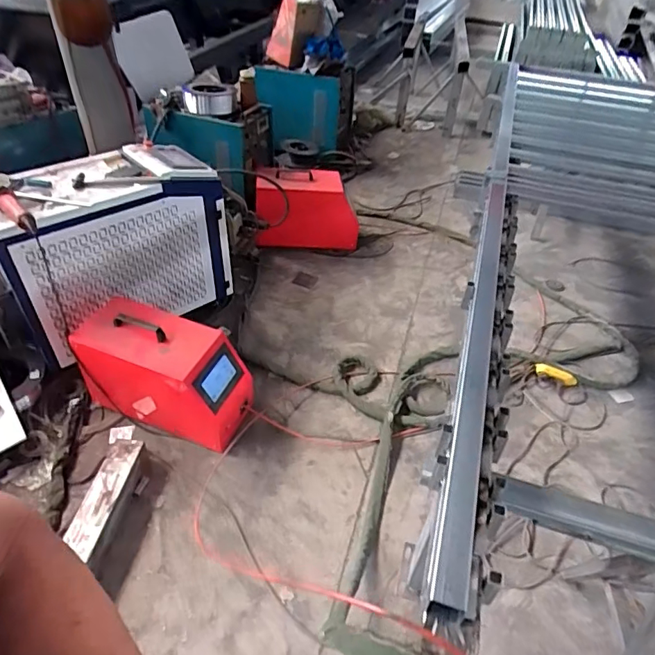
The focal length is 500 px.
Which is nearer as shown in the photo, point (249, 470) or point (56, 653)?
point (56, 653)

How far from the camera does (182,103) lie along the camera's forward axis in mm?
2523

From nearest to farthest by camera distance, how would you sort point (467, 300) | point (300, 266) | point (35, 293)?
point (467, 300) → point (35, 293) → point (300, 266)

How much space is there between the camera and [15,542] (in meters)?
0.376

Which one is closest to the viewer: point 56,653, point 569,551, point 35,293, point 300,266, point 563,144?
point 56,653

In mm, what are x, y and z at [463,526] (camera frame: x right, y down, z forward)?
(215, 315, 788)

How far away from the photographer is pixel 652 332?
2303mm

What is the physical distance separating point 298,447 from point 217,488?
1.057 feet

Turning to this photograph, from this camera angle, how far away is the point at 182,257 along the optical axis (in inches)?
82.22

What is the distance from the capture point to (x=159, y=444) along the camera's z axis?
1.833 metres

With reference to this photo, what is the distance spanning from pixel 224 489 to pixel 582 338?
170.8 centimetres

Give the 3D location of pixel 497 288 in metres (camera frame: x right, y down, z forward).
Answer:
(0.422, -0.098, 1.243)

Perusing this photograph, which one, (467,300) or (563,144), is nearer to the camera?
(467,300)

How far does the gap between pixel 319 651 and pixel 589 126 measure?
213.7cm

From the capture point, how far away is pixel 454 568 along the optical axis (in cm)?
73.4

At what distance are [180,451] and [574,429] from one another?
1.489 metres

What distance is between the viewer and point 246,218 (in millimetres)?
2474

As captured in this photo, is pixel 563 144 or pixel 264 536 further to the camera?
pixel 563 144

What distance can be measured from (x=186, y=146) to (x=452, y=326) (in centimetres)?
171.5

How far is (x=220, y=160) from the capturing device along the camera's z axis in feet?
9.040

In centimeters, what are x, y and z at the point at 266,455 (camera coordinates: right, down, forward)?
(-22.0, 46.4, 180.9)

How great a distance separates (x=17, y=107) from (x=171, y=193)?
103.2 centimetres

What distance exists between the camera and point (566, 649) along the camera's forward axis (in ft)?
4.520
